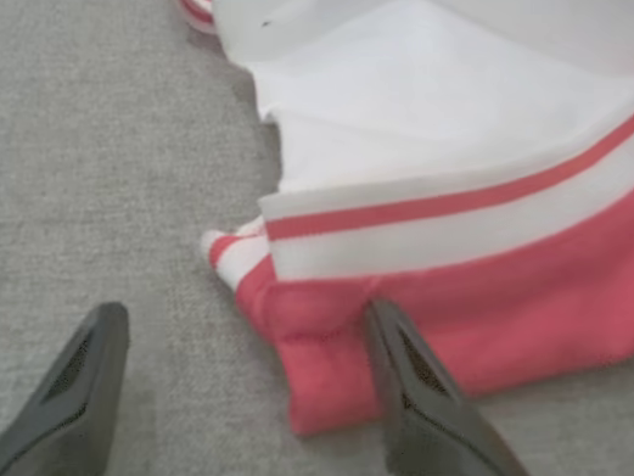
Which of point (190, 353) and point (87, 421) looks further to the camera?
point (190, 353)

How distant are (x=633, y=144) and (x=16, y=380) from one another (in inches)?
5.76

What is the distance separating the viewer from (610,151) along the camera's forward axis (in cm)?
14.7

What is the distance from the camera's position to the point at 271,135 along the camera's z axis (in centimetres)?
16.3

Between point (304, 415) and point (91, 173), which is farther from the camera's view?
point (91, 173)

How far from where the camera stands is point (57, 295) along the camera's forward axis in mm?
112

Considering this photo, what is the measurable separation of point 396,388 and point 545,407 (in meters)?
0.04

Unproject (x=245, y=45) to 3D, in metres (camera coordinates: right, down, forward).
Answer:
(-0.021, -0.057, 0.176)

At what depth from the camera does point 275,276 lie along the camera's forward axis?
0.11 metres

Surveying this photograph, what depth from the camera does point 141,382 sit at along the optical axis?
101 millimetres

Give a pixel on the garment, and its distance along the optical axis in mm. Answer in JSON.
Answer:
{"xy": [318, 381], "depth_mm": 102}

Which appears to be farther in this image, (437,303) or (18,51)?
(18,51)

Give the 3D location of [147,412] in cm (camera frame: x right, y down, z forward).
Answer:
(-2.9, 3.0, 9.8)

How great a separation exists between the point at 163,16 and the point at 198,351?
0.15m

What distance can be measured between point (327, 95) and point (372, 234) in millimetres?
63

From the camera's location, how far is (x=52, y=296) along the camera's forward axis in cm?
11.1

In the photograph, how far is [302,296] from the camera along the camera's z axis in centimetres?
10.8

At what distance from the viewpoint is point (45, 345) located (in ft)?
0.34
